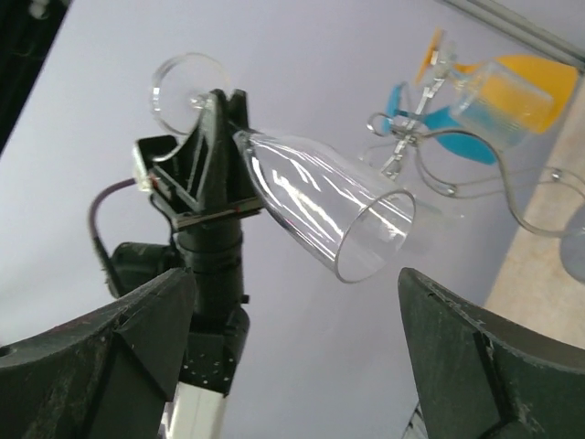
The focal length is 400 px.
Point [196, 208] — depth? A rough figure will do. It's about 0.30 m away.
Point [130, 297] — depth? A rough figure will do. It's about 0.11 m away.
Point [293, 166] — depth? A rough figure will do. It's about 0.21 m away.
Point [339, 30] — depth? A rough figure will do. It's about 0.76 m away.
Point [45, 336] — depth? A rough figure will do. It's about 0.09 m away.
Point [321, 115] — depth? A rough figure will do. It's about 0.76 m away.
